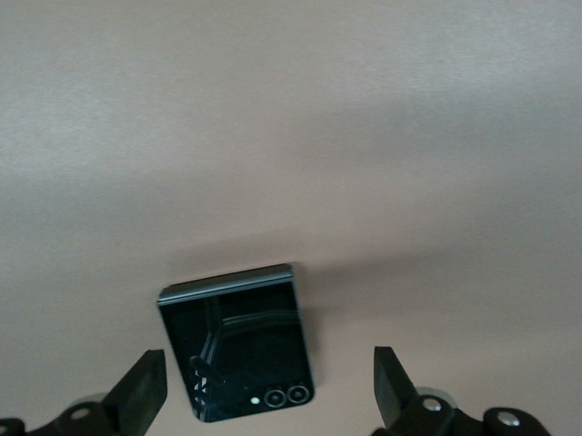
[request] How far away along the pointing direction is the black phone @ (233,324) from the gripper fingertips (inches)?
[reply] About 0.8 inches along the axis.
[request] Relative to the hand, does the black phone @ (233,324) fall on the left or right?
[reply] Pretty sure it's left.
